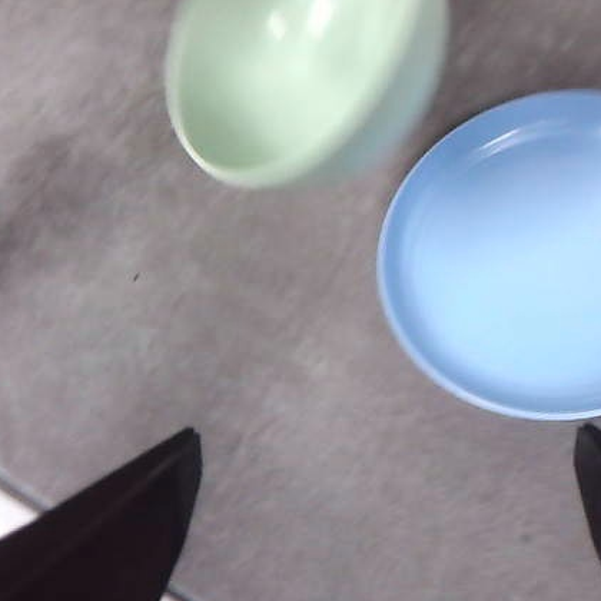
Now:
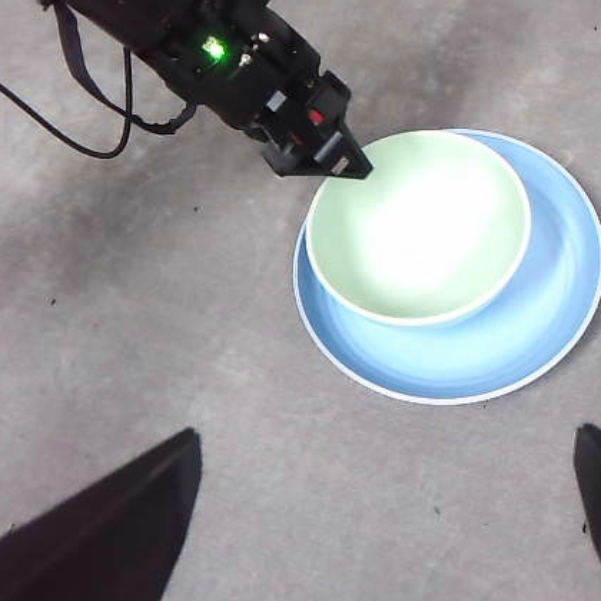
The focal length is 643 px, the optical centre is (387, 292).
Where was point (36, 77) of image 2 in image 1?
[128, 41]
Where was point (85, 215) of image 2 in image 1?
[170, 187]
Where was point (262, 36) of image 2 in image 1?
moved
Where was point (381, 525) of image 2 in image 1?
[462, 550]
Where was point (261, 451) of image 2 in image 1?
[335, 452]
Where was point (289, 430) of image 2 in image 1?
[366, 431]
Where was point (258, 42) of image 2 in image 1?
moved
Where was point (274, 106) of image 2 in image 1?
moved
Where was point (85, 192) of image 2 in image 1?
[171, 162]
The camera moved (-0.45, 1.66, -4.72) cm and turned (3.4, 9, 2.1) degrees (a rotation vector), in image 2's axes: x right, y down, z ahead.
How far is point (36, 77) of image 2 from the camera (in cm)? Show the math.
Same point in image 1: (128, 41)
Lens distortion: small
Without the rotation = (128, 41) rotated by (-3.4, -9, -2.1) degrees = (0, 78)
Parallax in x = 0 − 36 = -36 px
Pixels from centre = 0 − 387 = -387 px
Depth = (focal length × move right − pixels from centre × move ahead) ÷ parallax = (643 × (-0.45) − (-387) × (-4.72)) ÷ (-36) = (-289.35 − 1826.64) ÷ (-36) = -2115.99 ÷ (-36) = 58.8 cm
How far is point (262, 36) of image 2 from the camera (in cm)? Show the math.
Same point in image 1: it moved, so can't triangulate
Depth ≈ 32.3 cm
